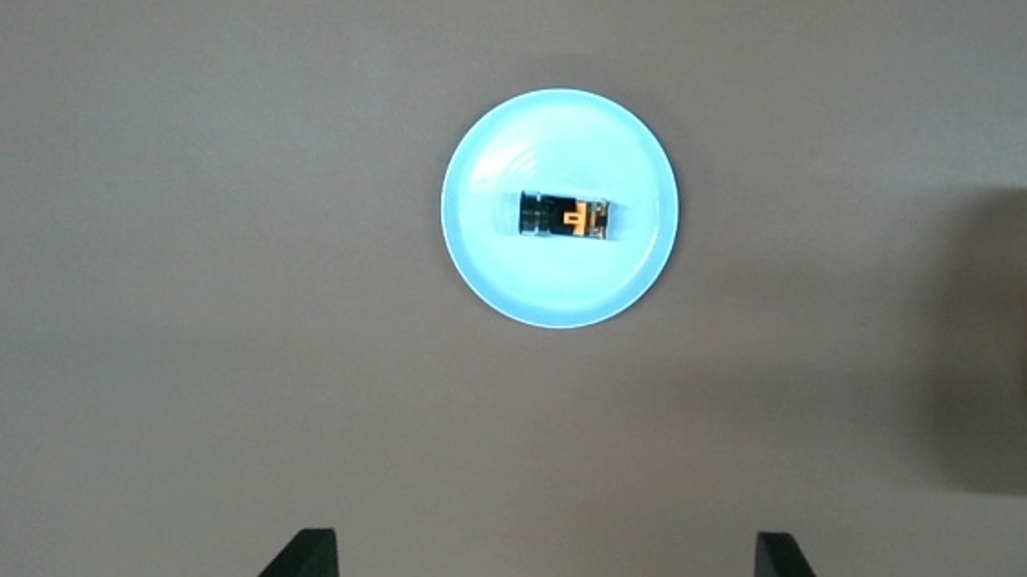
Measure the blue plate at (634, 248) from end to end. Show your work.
Actual span ≈ 18.6 cm
Endpoints: (559, 90), (559, 328)
Span in the image = 328 - 90 = 238 px
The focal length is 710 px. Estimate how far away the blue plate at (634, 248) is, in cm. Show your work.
Distance from the camera = focal length * actual span / span in the image = 710 * 18.6 / 238 = 55.5 cm
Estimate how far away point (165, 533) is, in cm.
61.3
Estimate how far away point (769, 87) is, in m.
0.557
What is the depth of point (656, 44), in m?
0.554
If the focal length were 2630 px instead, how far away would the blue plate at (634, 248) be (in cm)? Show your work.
Distance from the camera = focal length * actual span / span in the image = 2630 * 18.6 / 238 = 205.5 cm
